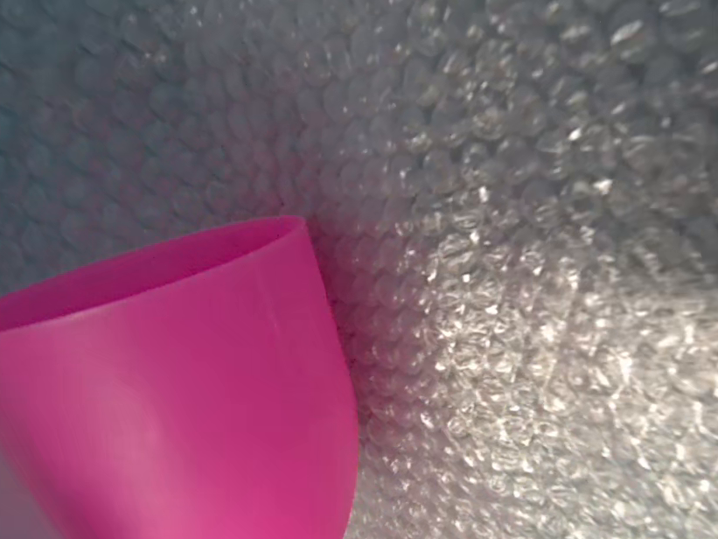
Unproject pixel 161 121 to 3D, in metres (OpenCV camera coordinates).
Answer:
(-0.053, -0.039, 0.202)

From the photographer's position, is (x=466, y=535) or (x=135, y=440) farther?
(x=466, y=535)

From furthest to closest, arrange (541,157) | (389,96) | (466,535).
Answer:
1. (466,535)
2. (389,96)
3. (541,157)

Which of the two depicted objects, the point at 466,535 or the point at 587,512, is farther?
the point at 466,535

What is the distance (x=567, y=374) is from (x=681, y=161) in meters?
0.05

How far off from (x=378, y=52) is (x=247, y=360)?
0.229 feet

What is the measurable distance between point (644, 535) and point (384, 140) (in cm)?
11.1

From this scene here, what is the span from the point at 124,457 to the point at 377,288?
0.07m

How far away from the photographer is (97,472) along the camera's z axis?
5.50 inches

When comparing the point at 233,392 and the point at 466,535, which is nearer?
the point at 233,392

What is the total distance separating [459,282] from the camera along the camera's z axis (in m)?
0.14

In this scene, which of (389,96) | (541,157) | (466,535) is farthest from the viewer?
(466,535)

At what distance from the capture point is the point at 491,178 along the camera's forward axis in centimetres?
13.1

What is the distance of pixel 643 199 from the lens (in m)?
0.11

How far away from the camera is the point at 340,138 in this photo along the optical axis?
15.8cm

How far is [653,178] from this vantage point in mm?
106

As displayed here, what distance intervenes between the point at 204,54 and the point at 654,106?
0.402ft

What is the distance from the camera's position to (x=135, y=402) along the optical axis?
0.14 metres

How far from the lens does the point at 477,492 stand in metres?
0.17

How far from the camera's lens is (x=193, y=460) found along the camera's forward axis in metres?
0.14

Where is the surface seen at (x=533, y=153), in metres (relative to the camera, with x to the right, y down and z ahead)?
(0.037, -0.023, 0.122)

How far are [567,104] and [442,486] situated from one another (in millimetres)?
113

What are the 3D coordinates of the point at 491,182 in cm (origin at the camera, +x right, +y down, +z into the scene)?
(3.0, -1.8, 13.1)
